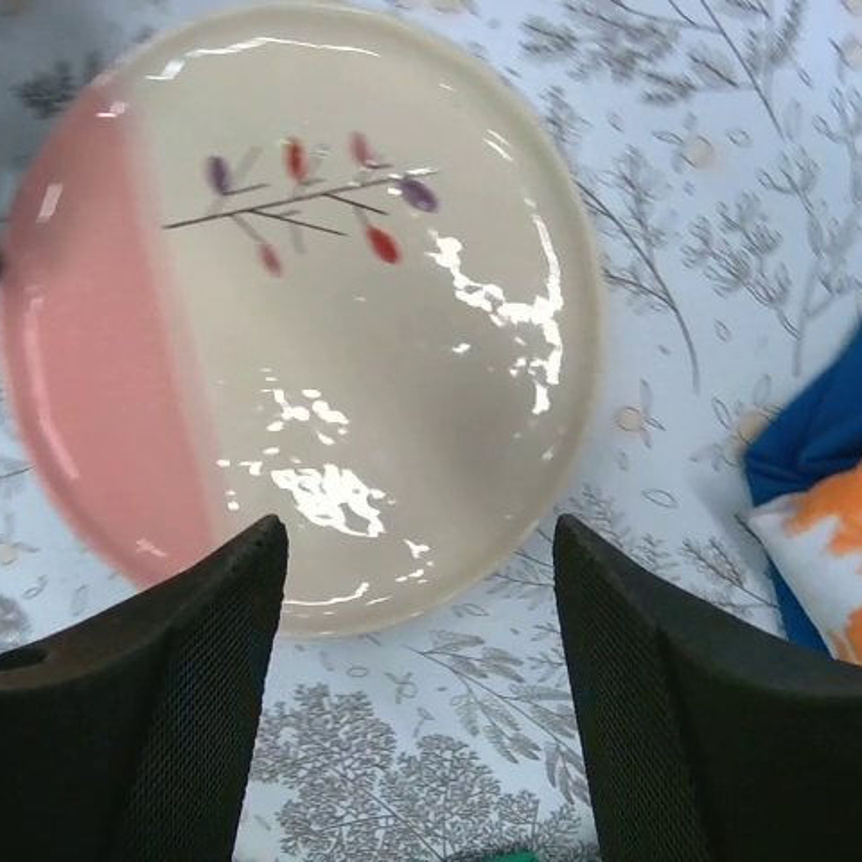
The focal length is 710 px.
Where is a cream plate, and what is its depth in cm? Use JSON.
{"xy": [302, 291], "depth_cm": 24.7}
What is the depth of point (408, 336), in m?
0.245
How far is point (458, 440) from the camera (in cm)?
24.7
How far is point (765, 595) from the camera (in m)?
0.243
